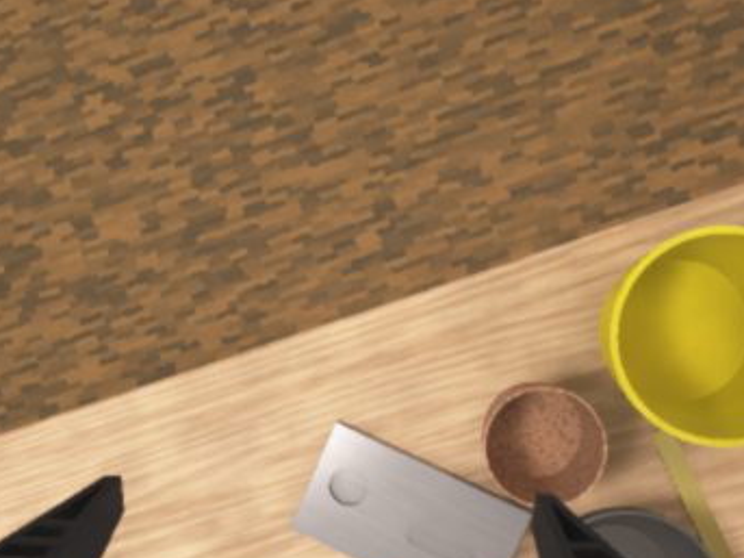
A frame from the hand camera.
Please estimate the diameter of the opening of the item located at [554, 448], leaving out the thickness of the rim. 6.9 cm
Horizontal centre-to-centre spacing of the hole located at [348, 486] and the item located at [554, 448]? 12.9 cm
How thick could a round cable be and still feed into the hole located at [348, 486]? 2.7 cm
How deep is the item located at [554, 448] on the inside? 6.0 cm
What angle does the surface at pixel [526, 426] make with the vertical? 90°
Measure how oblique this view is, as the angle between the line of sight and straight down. 6°
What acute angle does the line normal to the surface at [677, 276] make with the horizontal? 90°
